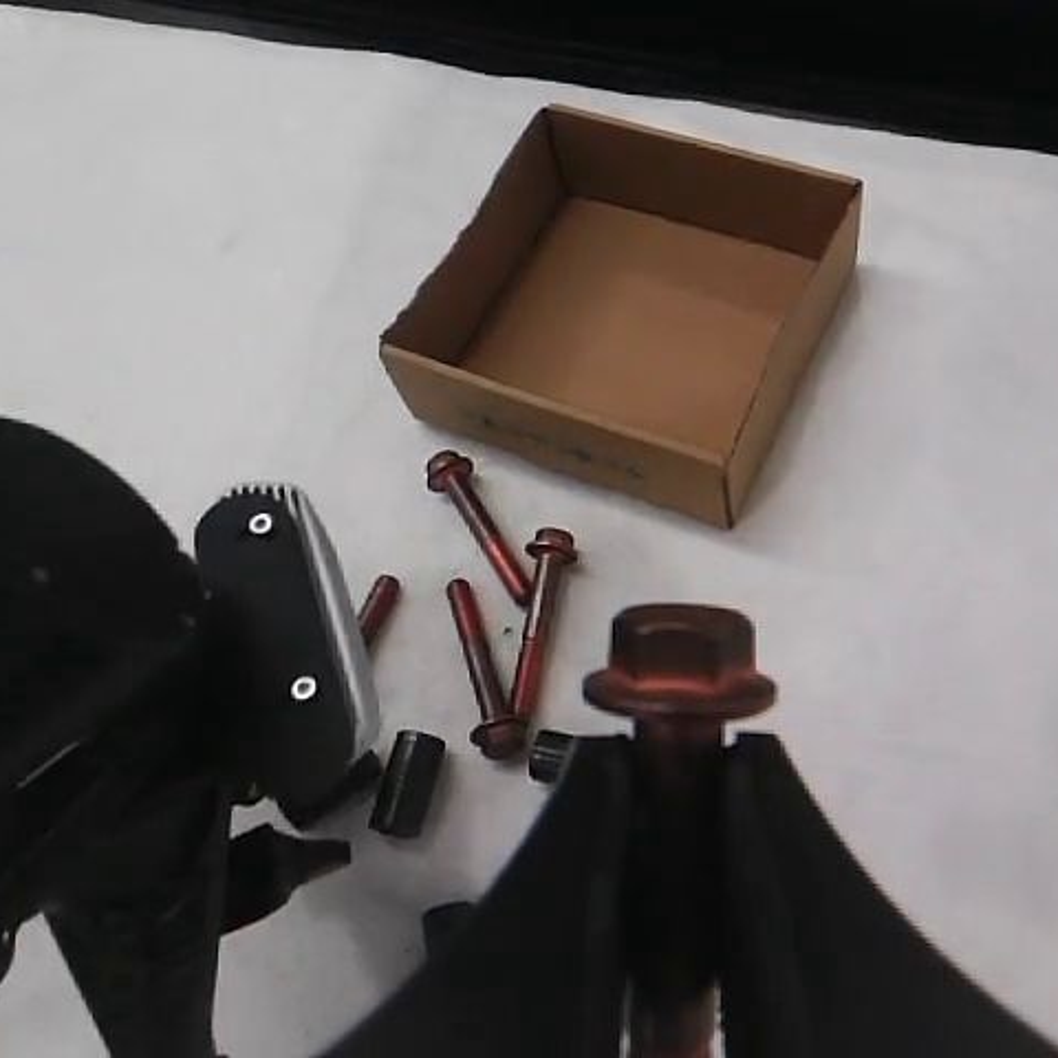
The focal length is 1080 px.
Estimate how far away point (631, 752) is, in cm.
10.1
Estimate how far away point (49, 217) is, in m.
0.54
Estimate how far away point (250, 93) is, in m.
0.57
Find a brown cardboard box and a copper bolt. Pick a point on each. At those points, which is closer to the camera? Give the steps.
Brown cardboard box: at (554, 441), depth ≈ 41.7 cm
Copper bolt: at (677, 664), depth ≈ 10.6 cm
Comparison: 10.6 < 41.7
Closer to the camera: copper bolt
